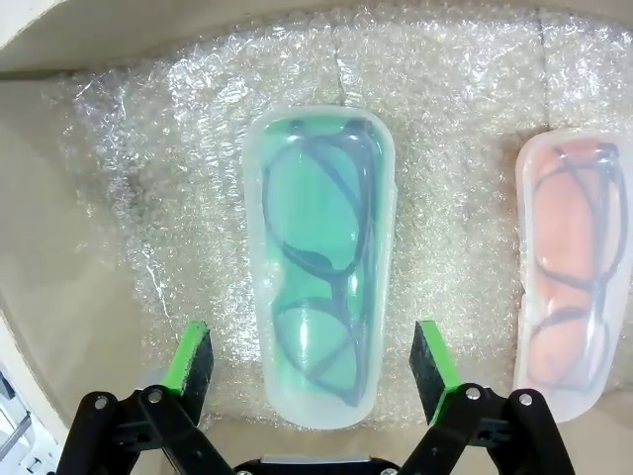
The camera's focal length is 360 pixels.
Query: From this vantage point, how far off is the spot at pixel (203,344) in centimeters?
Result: 12.6 cm
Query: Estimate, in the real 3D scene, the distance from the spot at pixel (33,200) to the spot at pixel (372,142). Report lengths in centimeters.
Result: 15.1 cm
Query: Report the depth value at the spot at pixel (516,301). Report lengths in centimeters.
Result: 17.1 cm
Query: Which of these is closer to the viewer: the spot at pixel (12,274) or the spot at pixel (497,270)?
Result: the spot at pixel (12,274)
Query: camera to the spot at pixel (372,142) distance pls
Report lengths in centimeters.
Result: 14.4 cm
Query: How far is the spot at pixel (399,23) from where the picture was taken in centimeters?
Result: 12.4 cm
